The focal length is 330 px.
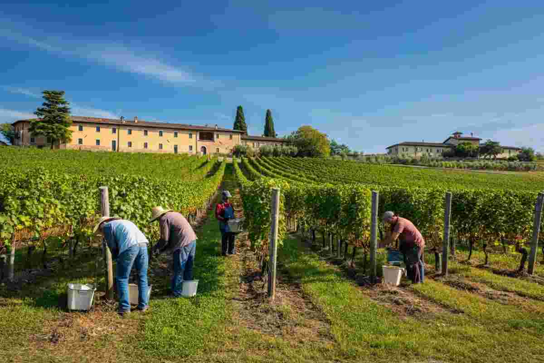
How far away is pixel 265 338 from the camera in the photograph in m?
4.81

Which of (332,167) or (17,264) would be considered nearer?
(17,264)

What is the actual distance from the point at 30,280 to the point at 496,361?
8.33 metres

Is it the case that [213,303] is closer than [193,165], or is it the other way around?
[213,303]

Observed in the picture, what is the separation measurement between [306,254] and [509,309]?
200 inches

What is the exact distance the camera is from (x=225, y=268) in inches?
321

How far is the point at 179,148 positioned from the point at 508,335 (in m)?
75.4

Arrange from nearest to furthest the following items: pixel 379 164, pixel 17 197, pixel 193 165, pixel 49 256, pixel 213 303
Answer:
pixel 213 303 → pixel 17 197 → pixel 49 256 → pixel 193 165 → pixel 379 164

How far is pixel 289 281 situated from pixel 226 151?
72.8m

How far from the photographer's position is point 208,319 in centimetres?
533

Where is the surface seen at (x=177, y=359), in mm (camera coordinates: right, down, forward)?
(-1209, 2277, 4246)

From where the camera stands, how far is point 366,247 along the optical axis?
898cm

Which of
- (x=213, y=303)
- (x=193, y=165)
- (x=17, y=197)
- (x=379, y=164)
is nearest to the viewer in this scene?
(x=213, y=303)

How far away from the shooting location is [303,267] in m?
8.41

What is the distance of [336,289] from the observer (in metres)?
6.83

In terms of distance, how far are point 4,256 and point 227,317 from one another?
461 centimetres

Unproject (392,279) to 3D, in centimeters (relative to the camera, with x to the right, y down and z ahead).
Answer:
(258, 210, 709)

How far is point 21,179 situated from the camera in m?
9.91

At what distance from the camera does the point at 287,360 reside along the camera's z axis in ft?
13.9

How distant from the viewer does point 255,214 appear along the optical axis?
26.4 ft

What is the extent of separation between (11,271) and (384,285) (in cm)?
758

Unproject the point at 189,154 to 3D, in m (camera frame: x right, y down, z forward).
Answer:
(-18.25, -5.85, 73.19)

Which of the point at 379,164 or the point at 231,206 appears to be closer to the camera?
the point at 231,206
